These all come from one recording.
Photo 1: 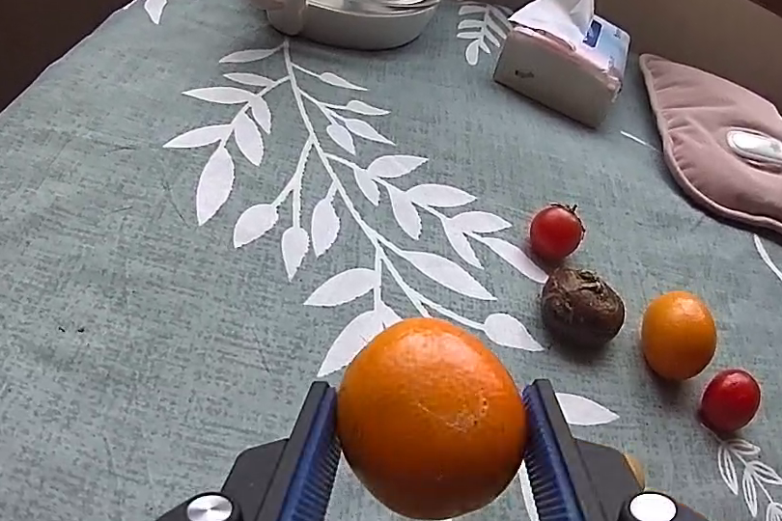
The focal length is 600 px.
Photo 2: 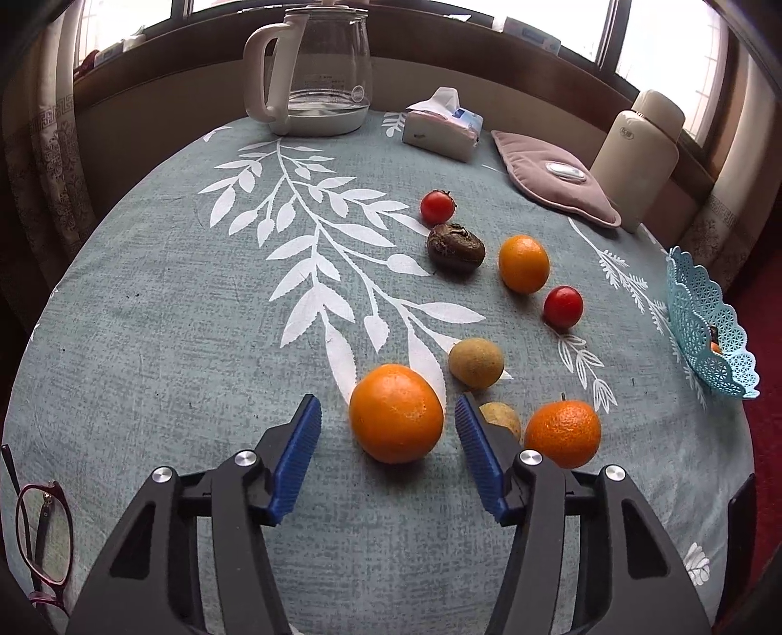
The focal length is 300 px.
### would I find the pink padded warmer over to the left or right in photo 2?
right

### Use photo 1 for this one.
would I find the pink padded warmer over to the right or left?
right

